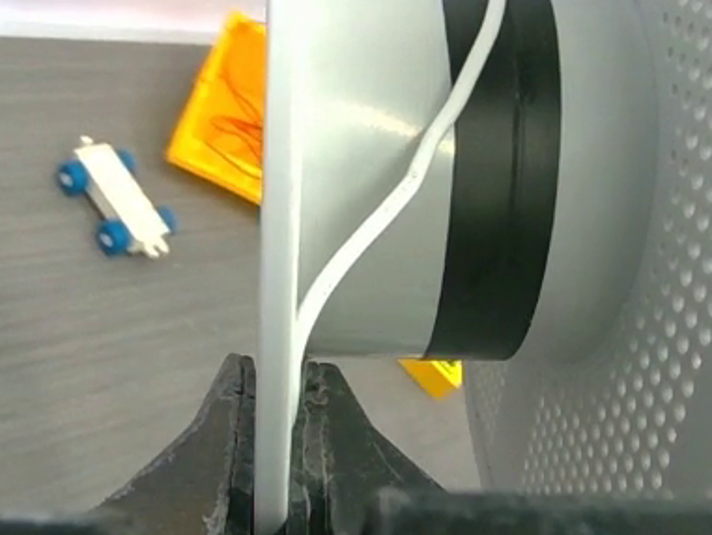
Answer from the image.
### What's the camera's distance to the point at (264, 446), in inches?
Maybe 3.7in.

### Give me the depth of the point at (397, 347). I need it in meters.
0.159m.

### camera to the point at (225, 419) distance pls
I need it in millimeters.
Somewhere near 108mm.

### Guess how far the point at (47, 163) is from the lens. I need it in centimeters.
Around 66.4cm.

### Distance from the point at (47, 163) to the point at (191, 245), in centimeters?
Just about 13.9cm.

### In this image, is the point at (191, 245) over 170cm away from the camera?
no

